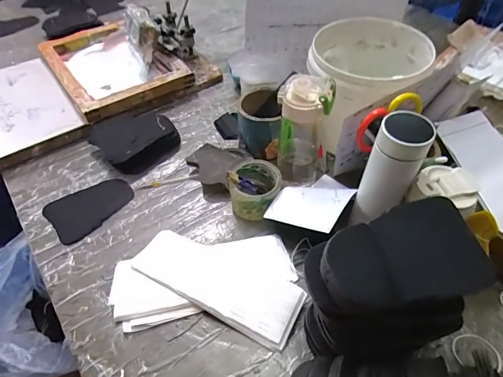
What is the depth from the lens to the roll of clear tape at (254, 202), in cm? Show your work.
Opposite edges: (252, 157), (252, 221)
True size across the view ≈ 11.1 cm
Size in pixels = 221 - 157 = 64 px
Focal length ≈ 350 px
Depth = focal length × true size / size in pixels = 350 × 11.1 / 64 = 60.7 cm
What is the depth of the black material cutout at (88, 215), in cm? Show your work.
Opposite edges: (54, 229), (126, 181)
True size across the view ≈ 15.8 cm
Size in pixels = √((126 - 54)² + (229 - 181)²) = 87 px
Depth = focal length × true size / size in pixels = 350 × 15.8 / 87 = 63.6 cm
